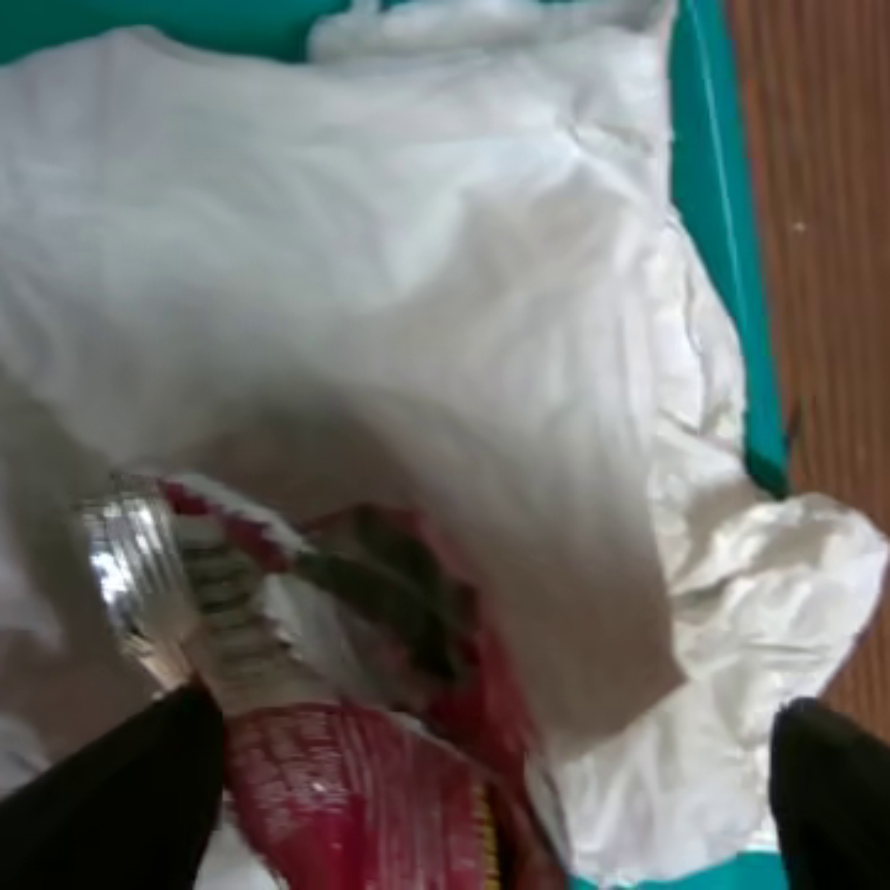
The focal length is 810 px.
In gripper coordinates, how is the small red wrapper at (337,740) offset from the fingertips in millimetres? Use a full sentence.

Reaching the small red wrapper at (337,740) means the fingers travel 19mm to the left, 1mm down and 1mm back.

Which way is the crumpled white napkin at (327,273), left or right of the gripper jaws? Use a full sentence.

For alignment with the crumpled white napkin at (327,273), the direction of travel is left.

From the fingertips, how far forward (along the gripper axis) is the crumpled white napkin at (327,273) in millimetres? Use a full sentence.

The axial distance from the jaws to the crumpled white napkin at (327,273) is 22mm.

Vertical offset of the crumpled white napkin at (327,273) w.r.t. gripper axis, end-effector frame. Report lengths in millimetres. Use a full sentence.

The up/down offset of the crumpled white napkin at (327,273) from the tool axis, in the tool frame, is 49mm up.

